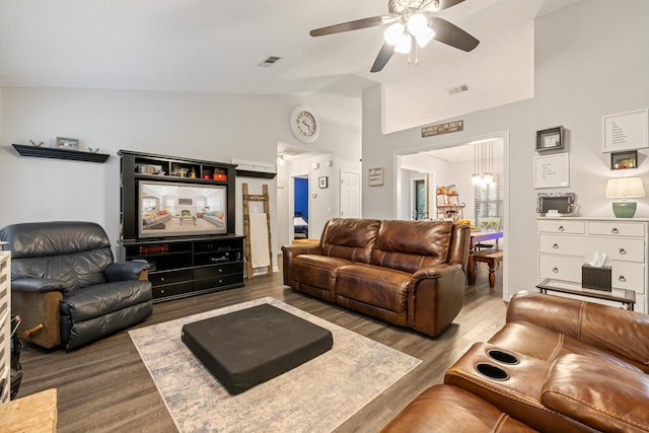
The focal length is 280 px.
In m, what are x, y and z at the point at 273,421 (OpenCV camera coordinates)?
(-0.28, 1.10, 1.51)

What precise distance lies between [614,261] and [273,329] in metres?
3.14

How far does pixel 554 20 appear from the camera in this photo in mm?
3248

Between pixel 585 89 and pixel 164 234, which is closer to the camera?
pixel 585 89

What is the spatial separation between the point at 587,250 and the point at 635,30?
2242 mm

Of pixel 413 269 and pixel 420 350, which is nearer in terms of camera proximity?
pixel 420 350

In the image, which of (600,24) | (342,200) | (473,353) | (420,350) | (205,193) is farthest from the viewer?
(342,200)

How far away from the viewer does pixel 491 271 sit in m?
4.14

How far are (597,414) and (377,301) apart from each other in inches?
81.1

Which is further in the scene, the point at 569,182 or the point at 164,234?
the point at 164,234

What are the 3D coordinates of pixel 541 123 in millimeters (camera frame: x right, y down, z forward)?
(2564, -1105, 3326)

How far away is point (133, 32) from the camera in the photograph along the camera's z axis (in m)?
2.56

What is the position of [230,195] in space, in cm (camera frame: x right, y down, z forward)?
(-150, -34, 450)

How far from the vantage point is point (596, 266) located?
2.16m

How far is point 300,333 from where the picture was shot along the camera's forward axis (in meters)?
2.20

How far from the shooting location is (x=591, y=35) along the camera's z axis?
9.94 feet

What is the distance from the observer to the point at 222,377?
174cm

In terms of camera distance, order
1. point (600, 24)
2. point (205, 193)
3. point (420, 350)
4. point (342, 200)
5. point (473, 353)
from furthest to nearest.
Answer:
point (342, 200) → point (205, 193) → point (600, 24) → point (420, 350) → point (473, 353)

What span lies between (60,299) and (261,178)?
3332 millimetres

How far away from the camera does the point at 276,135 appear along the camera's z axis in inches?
208

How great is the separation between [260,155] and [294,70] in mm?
1613

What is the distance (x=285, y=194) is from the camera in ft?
25.3

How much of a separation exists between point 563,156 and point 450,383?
10.9 ft
